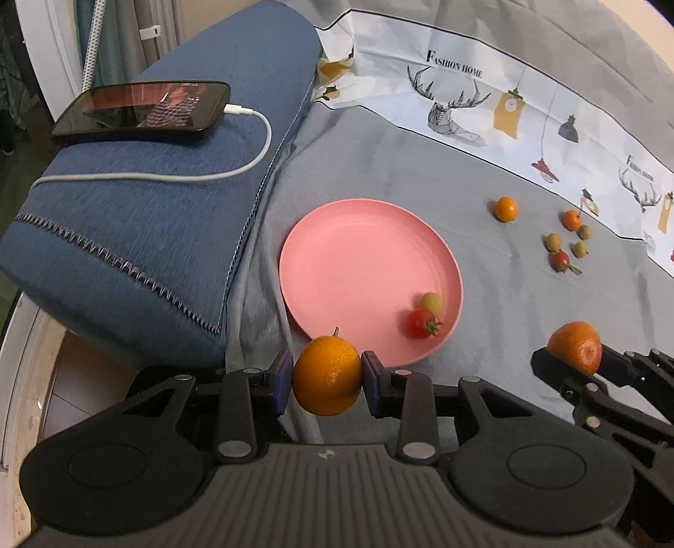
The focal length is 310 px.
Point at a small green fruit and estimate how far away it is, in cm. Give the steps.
Position in the image: (431, 300)
Endpoints: (421, 296), (443, 309)
Apparent size = √((443 − 421)² + (309 − 296)²) = 26 px
Real size ≈ 2.7 cm
Depth = focal length × real size / apparent size = 310 × 2.7 / 26 = 32.2 cm
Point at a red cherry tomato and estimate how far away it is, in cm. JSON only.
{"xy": [421, 322], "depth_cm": 30.8}
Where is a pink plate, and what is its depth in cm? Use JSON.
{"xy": [358, 261], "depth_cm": 34.8}
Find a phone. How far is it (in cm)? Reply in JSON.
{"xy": [140, 110], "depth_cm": 19.5}
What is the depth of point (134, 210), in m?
0.18
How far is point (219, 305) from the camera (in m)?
0.26
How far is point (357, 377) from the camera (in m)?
0.13
